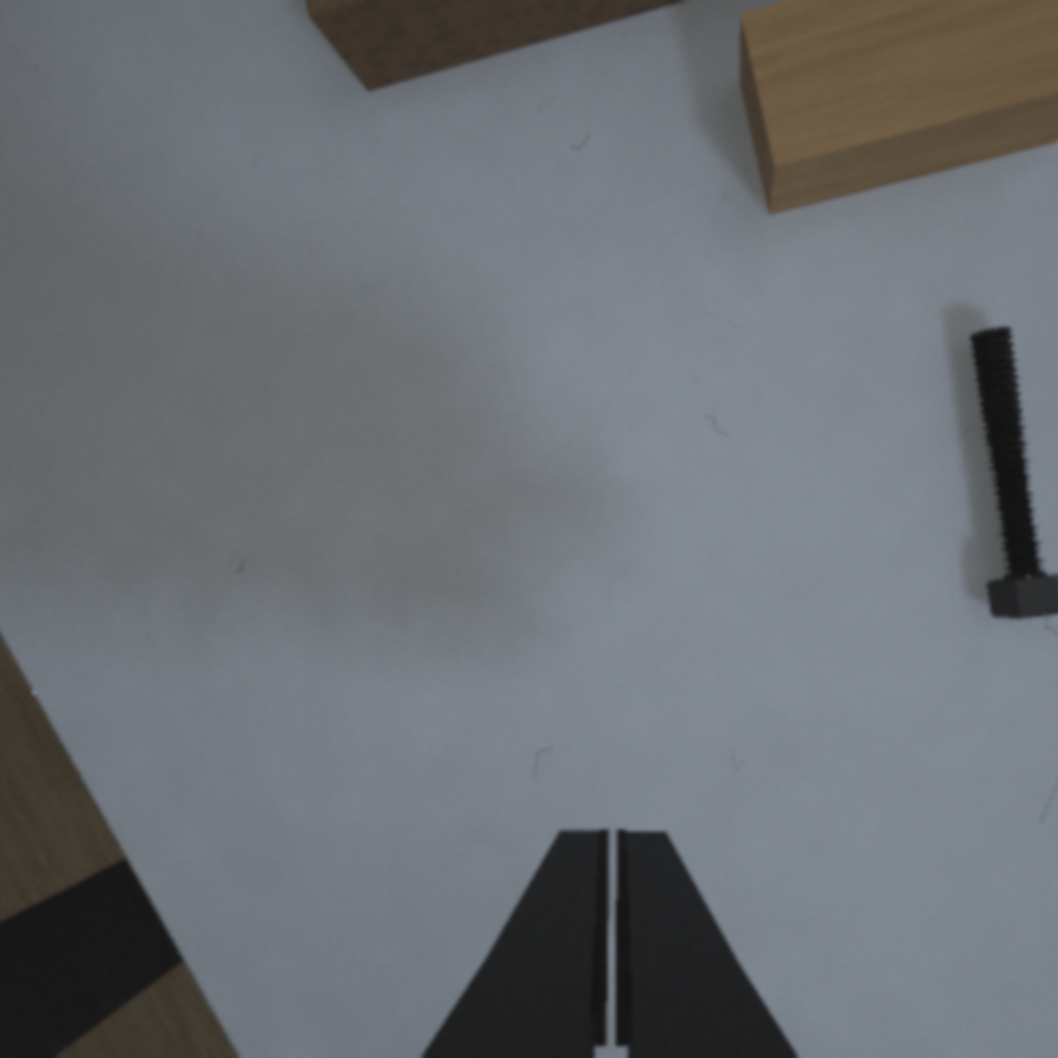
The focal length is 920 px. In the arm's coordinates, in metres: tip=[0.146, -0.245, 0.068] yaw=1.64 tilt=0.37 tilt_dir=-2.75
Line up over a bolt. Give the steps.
Bolt: pixel (1010, 486)
Spot straight below the gripper: (651, 762)
Gap right in the picture: about 0.068 m
Gap up in the picture: about 0.056 m
Picture right, in the arm's axes = (cos(yaw), sin(yaw)) = (cos(1.64), sin(1.64)) = (-0.069, 0.998)
Picture up, in the arm's axes = (-sin(yaw), cos(yaw)) = (-0.998, -0.069)
Move = gap right * picture right + gap up * picture up = 0.068 * (-0.069, 0.998) + 0.056 * (-0.998, -0.069) = (-0.061, 0.064) m
New position = tip + move = (0.146, -0.245) + (-0.061, 0.064) = (0.085, -0.181) m
Length of the move = sqrt((-0.061)^2 + 0.064^2) = 0.088 m
Already lined up (within 0.02 m)? 0.088 >= 0.02, so no
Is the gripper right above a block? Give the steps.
Block: pixel (907, 89)
Spot straight below the gripper: (651, 762)
Gap right in the picture: about 0.046 m
Gap up in the picture: about 0.125 m
Picture right, in the arm's axes = (cos(yaw), sin(yaw)) = (cos(1.64), sin(1.64)) = (-0.069, 0.998)
Picture up, in the arm's axes = (-sin(yaw), cos(yaw)) = (-0.998, -0.069)
Move = gap right * picture right + gap up * picture up = 0.046 * (-0.069, 0.998) + 0.125 * (-0.998, -0.069) = (-0.128, 0.037) m
New position = tip + move = (0.146, -0.245) + (-0.128, 0.037) = (0.018, -0.208) m
Length of the move = sqrt((-0.128)^2 + 0.037^2) = 0.133 m
Lined up (within 0.02 m)? 0.133 >= 0.02, so no
